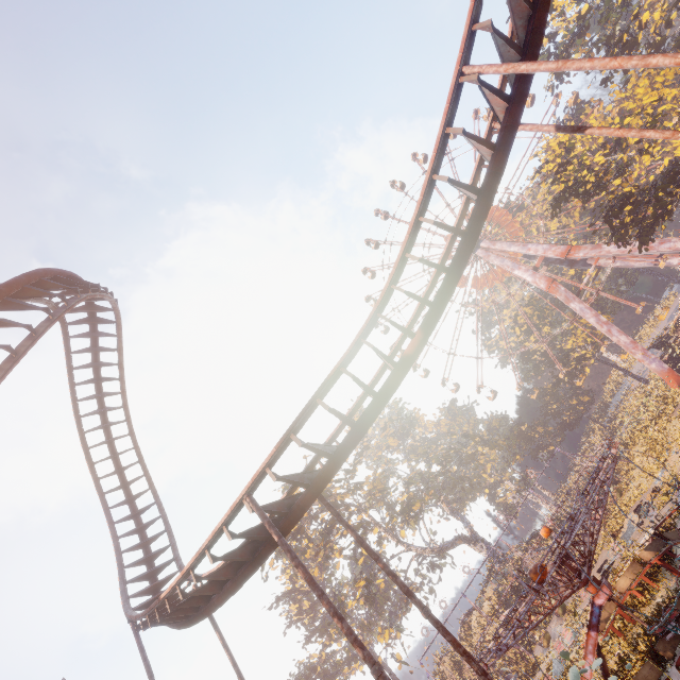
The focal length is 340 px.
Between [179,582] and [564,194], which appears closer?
[179,582]

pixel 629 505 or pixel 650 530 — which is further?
pixel 629 505

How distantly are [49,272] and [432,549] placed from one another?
4548cm

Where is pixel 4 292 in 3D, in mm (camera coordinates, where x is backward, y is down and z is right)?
(-9703, -1349, -9567)

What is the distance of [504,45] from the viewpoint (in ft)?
22.1

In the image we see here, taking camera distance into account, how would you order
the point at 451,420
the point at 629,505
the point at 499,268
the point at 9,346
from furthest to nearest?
the point at 451,420 > the point at 499,268 > the point at 629,505 > the point at 9,346

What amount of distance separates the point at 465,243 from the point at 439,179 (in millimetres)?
1572

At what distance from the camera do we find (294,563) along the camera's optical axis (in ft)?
21.8

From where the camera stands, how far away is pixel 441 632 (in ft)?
22.3

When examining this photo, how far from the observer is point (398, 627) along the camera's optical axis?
124ft

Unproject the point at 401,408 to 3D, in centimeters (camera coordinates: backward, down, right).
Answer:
(-5816, 1172, 1045)

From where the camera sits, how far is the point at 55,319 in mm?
10312

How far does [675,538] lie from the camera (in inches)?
493

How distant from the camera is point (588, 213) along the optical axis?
65.6m

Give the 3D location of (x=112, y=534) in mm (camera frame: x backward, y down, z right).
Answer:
(-15891, 9112, -10652)

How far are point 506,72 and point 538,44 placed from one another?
1.49 m

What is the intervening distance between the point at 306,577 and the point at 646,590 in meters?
16.7

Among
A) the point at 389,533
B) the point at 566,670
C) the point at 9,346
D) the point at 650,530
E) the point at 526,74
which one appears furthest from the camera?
the point at 389,533

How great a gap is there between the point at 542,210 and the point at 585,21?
46303mm

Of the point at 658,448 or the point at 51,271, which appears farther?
the point at 658,448

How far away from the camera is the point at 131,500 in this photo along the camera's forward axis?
58.4 feet

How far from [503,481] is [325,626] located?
4216 cm

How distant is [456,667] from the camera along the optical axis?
36.0m
